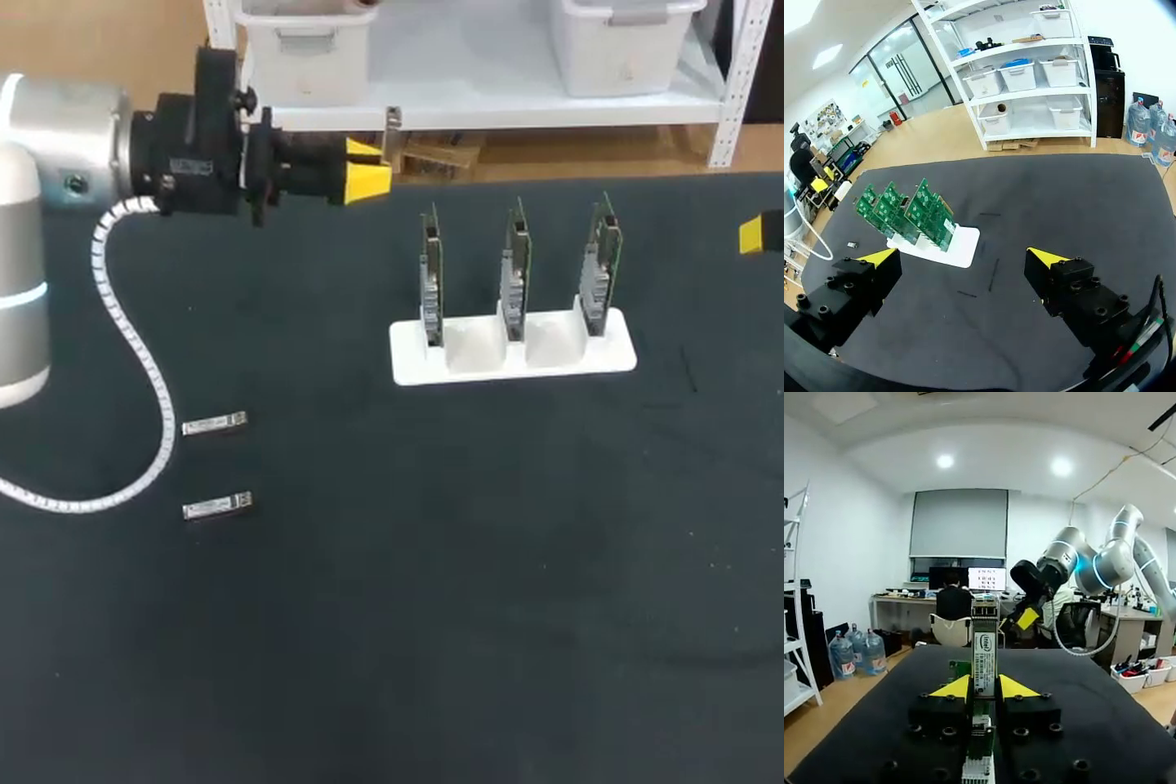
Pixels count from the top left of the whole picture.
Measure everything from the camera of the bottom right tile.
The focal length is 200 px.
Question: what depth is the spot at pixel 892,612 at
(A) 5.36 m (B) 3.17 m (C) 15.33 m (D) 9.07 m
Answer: B

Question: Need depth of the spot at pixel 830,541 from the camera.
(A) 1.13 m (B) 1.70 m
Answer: B

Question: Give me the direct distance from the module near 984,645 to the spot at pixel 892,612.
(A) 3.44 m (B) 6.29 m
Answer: A

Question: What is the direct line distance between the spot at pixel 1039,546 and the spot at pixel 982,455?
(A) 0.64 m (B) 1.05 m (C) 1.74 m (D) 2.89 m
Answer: C

